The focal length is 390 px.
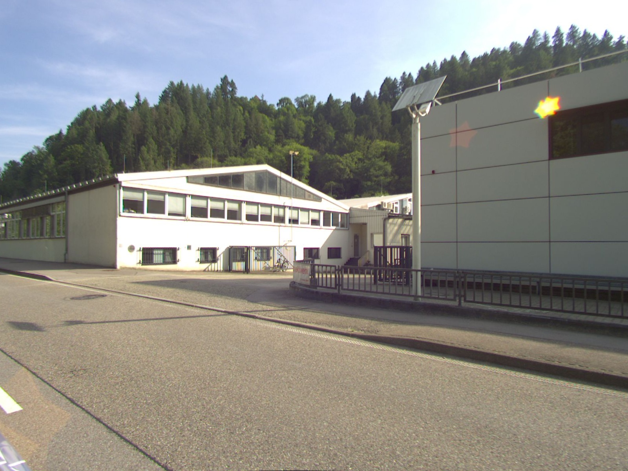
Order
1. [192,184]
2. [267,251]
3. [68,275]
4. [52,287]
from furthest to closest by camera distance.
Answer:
[267,251] > [192,184] > [68,275] > [52,287]

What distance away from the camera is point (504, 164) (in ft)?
46.4

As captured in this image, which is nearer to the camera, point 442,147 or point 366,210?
point 442,147

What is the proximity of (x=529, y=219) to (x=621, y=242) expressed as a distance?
2.52 metres

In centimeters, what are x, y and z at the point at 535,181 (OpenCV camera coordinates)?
(744, -177, 1354)

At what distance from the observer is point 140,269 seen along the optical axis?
19097 millimetres

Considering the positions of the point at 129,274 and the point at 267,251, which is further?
the point at 267,251

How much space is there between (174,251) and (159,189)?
3288mm

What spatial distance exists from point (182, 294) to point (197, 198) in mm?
12737

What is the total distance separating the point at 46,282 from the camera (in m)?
13.9

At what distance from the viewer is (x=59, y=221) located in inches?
900

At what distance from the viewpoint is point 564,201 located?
42.8 ft

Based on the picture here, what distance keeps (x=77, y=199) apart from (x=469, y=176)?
65.4 feet

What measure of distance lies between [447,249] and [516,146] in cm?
424

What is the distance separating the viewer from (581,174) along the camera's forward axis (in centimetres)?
1276

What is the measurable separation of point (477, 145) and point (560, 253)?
4575mm

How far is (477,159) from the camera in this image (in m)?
14.7

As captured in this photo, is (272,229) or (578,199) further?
(272,229)

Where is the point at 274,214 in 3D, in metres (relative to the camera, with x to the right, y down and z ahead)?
(-2.72, -1.41, 26.63)

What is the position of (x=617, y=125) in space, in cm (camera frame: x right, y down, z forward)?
(923, -327, 1237)

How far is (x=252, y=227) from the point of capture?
24966 mm

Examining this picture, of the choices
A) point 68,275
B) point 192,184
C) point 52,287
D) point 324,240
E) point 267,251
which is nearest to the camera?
point 52,287

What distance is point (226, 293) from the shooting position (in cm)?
1035
